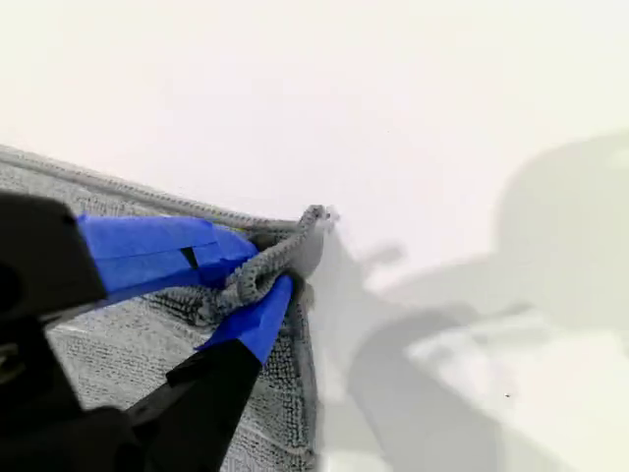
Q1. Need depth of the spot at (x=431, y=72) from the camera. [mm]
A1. It's roughly 127 mm from the lens.

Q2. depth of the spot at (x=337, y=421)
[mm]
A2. I'd say 163 mm.

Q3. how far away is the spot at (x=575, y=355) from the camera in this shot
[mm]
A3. I'd say 137 mm.

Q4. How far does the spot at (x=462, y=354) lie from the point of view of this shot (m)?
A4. Looks like 0.144 m.

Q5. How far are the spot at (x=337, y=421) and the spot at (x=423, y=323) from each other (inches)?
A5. The distance is about 2.0 in.

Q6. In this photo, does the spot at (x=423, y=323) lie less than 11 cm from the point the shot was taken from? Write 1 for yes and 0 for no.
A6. 0

